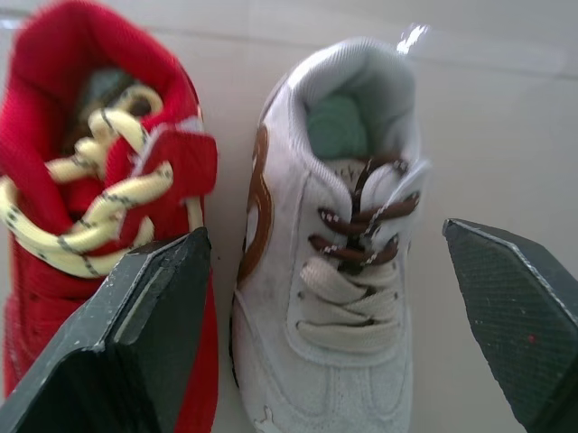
Which one is more distant from the lens: the point at column 291, row 254 or the point at column 249, row 41? Tell me briefly.
The point at column 249, row 41 is further.
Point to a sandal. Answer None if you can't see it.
None
Does the point at column 85, row 331 sit beyond the 3.8 centimeters mark from the camera?
Yes.
Can you see the white shoe?
Yes.
